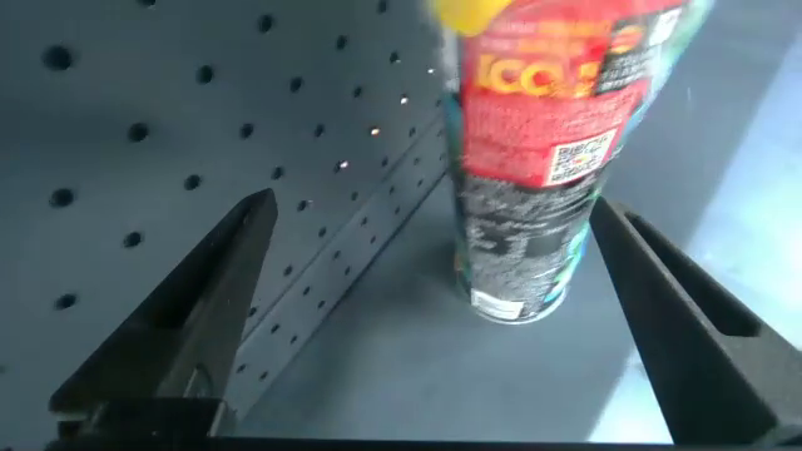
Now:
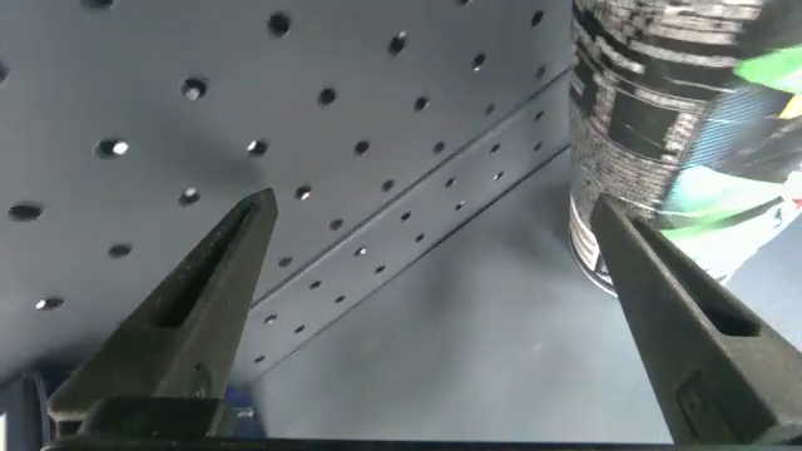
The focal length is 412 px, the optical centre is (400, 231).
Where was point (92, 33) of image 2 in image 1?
[54, 225]
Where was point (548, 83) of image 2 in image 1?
[393, 165]
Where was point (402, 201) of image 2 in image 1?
[302, 279]
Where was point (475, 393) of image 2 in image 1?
[396, 419]
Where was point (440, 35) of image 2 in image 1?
[308, 157]
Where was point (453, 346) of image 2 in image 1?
[369, 386]
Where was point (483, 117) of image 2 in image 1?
[351, 201]
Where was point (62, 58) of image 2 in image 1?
[29, 248]
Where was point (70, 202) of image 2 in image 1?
[27, 358]
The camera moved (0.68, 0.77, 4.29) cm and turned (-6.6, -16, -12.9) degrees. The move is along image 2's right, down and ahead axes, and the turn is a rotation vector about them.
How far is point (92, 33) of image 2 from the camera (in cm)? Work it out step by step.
Match in image 1: (54, 225)
Lens distortion: small
With the camera's turn undone = (54, 225) rotated by (6.6, 16, 12.9) degrees = (225, 128)
Parallax in x = 225 - 92 = 133 px
Pixels from centre = 225 - 400 = -175 px
Depth = (focal length * move right - pixels from centre * move ahead) / parallax = (412 * 0.68 - (-175) * 4.29) / 133 = (280.16 - (-750.75)) / 133 = 1030.91 / 133 = 7.8 cm
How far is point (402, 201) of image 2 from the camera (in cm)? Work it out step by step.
Match in image 1: (302, 279)
Lens distortion: small
With the camera's turn undone = (302, 279) rotated by (6.6, 16, 12.9) degrees = (416, 221)
Parallax in y = 221 - 201 = 20 px
Pixels from centre = 221 - 231 = -10 px
Depth = (focal length * move down - pixels from centre * move ahead) / parallax = (412 * 0.77 - (-10) * 4.29) / 20 = (317.24 - (-42.9)) / 20 = 360.14 / 20 = 18.0 cm
